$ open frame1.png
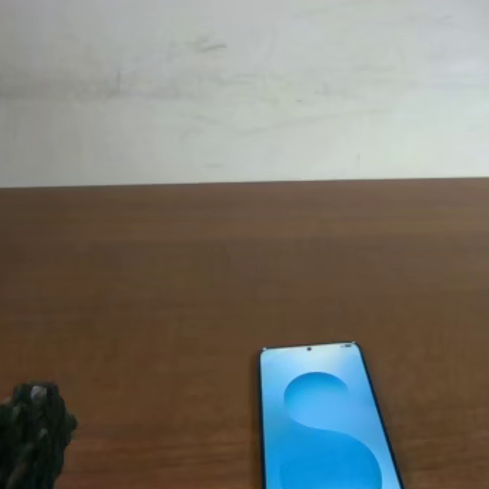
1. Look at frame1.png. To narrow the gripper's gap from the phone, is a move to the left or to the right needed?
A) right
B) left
A
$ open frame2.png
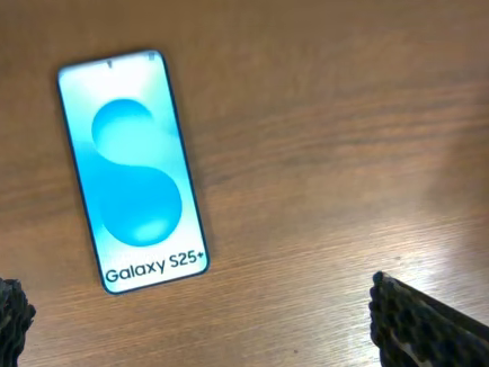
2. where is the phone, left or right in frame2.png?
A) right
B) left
B
